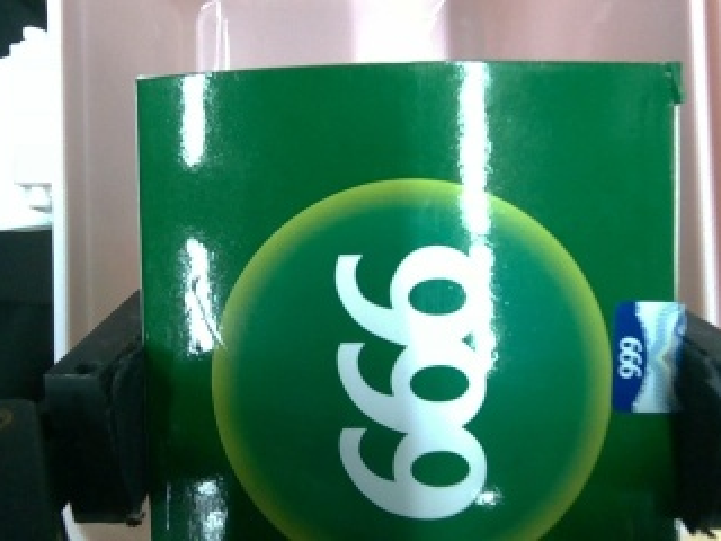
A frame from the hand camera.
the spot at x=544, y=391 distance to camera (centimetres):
6
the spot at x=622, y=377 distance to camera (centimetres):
6
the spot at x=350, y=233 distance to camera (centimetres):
6
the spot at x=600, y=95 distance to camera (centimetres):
6
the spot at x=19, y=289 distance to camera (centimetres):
22
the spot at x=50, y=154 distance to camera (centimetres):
11
